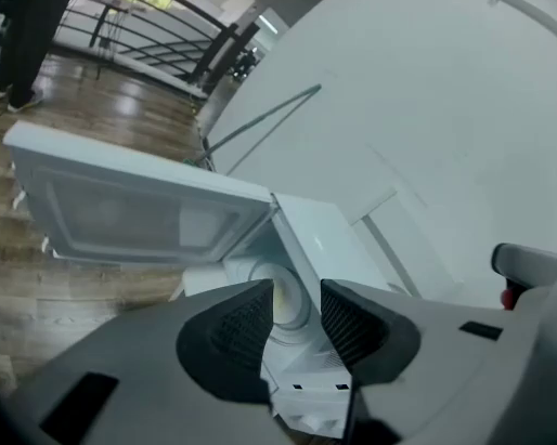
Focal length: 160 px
Depth-wise, the spot at (178, 260) or the spot at (292, 194): which comes first? spot at (178, 260)
Depth-wise, the spot at (208, 104) or the spot at (175, 156): which comes first? spot at (175, 156)
Depth-wise, the spot at (242, 105) or the spot at (411, 282): which comes first? spot at (411, 282)
